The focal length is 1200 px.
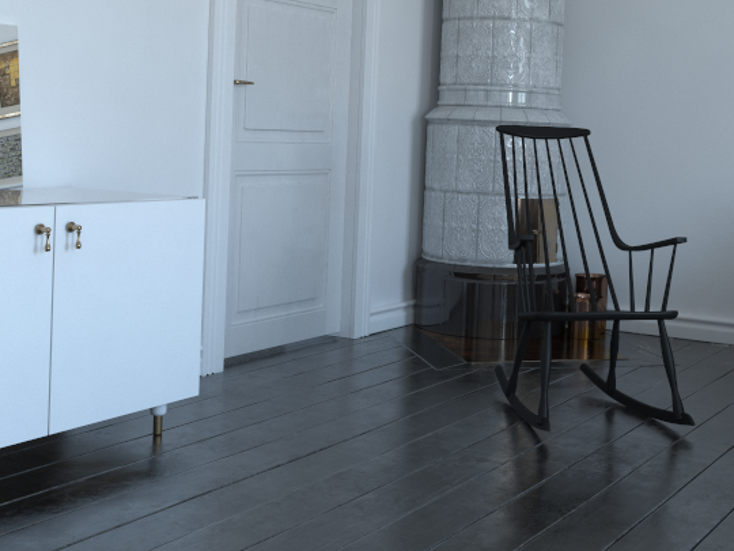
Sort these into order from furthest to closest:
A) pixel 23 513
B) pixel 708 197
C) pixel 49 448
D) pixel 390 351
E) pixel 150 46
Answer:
1. pixel 708 197
2. pixel 390 351
3. pixel 150 46
4. pixel 49 448
5. pixel 23 513

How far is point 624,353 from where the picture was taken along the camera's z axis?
537 centimetres

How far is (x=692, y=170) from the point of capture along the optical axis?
569 centimetres

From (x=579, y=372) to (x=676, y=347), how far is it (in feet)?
2.79

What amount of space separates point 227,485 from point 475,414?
3.71 feet

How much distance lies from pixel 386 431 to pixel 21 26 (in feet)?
5.63

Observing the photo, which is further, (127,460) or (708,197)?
(708,197)

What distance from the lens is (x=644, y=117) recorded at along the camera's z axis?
19.0 ft

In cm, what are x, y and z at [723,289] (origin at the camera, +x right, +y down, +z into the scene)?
(172, 7, 567)

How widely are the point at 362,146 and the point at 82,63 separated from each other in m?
1.70

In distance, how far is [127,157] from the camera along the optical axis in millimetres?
4244

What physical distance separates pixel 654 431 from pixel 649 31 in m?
2.51

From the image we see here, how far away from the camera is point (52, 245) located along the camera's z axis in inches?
128

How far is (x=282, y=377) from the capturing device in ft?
15.4

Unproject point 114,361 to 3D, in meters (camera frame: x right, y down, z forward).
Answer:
(-0.71, 0.24, 3.50)

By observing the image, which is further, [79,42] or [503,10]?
[503,10]

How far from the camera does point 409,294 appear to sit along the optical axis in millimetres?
5987

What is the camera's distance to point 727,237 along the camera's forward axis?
563 cm

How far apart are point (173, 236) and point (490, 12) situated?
2466mm

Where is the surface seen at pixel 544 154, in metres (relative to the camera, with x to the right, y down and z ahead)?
(0.84, -0.57, 5.60)

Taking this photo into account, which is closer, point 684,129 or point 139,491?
point 139,491

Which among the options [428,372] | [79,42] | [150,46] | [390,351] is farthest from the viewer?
[390,351]

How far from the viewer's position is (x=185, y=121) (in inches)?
176
